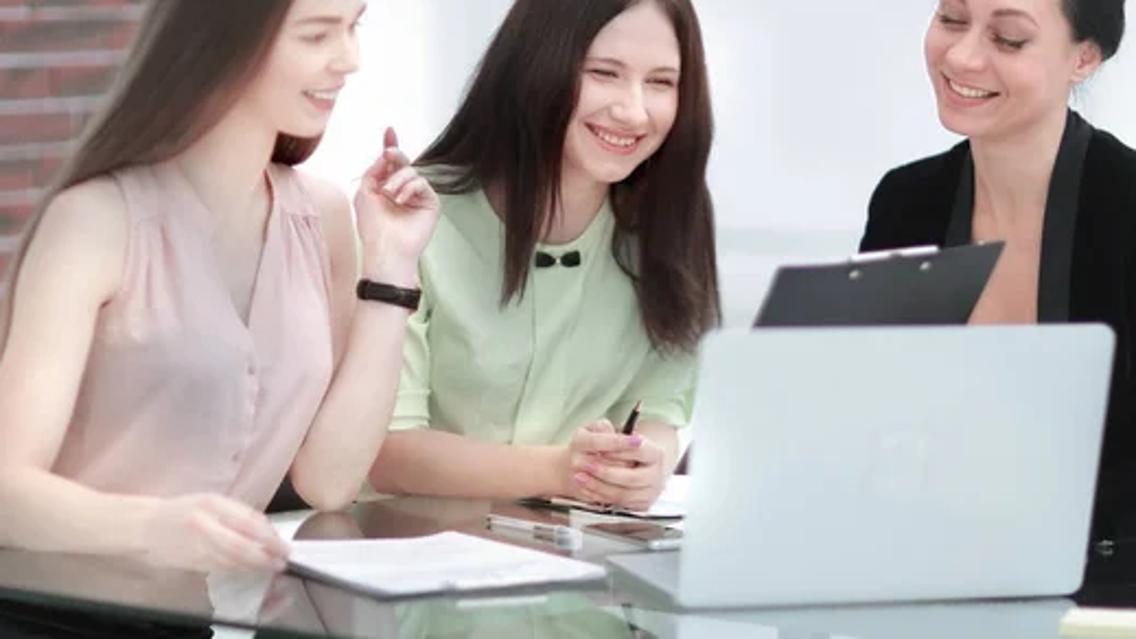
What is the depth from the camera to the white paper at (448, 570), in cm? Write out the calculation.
Edges: (298, 575), (580, 560)
Actual size parallel to the image plane ≈ 27.3 cm
Size in pixels = √((580 - 298)² + (575 - 560)²) = 282 px
Focal length ≈ 3720 px
Depth = focal length × actual size / size in pixels = 3720 × 27.3 / 282 = 360.1 cm
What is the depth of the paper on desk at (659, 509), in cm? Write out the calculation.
Edges: (527, 501), (688, 500)
Actual size parallel to the image plane ≈ 19.0 cm
Size in pixels = √((688 - 527)² + (501 - 500)²) = 161 px
Depth = focal length × actual size / size in pixels = 3720 × 19.0 / 161 = 439.0 cm
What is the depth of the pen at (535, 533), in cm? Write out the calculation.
Edges: (488, 516), (582, 542)
Actual size parallel to the image plane ≈ 10.5 cm
Size in pixels = √((582 - 488)² + (542 - 516)²) = 98 px
Depth = focal length × actual size / size in pixels = 3720 × 10.5 / 98 = 398.6 cm
